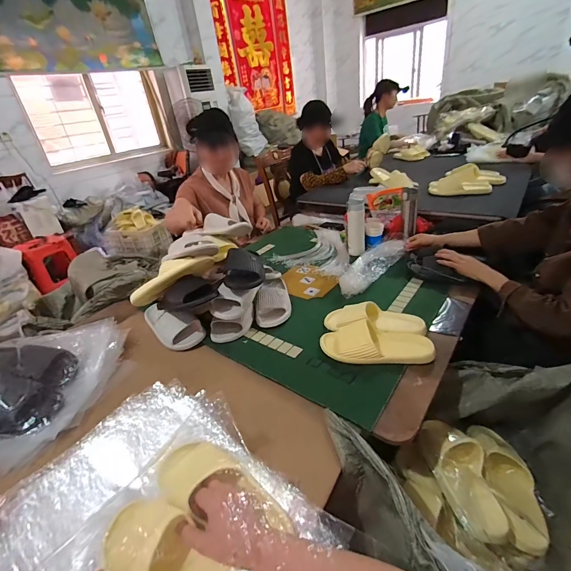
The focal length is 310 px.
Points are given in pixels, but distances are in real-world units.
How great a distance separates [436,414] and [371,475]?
1.128 ft

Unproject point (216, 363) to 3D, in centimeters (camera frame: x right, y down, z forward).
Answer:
(-17.2, 19.2, 78.6)

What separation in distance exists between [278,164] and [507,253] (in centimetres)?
174.2

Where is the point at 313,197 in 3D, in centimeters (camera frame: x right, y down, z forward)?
(17.5, -56.0, 194.8)

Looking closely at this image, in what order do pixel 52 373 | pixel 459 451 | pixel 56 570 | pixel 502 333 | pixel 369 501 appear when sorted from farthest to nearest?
pixel 502 333
pixel 52 373
pixel 459 451
pixel 369 501
pixel 56 570

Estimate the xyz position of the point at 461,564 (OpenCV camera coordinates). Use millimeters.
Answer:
(241, 381, 449)

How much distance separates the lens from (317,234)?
1.483 meters

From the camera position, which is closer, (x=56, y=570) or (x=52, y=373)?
(x=56, y=570)

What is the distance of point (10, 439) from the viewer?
653mm

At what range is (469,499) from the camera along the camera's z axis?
0.599 metres

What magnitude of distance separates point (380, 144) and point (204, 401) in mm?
1877

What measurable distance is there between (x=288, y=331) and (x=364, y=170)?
139.5cm

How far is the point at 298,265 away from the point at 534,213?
0.771 m

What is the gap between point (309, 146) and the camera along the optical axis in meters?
1.985

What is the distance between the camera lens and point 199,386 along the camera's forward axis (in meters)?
0.715

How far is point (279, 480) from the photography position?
0.531m

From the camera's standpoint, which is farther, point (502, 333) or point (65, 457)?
point (502, 333)

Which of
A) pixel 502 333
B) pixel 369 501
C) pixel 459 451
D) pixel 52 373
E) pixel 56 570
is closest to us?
pixel 56 570

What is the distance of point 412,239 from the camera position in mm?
1242

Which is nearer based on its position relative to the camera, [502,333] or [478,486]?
[478,486]

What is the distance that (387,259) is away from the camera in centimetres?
116.5

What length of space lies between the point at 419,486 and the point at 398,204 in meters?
1.021

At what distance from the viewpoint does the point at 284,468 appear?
64.4cm
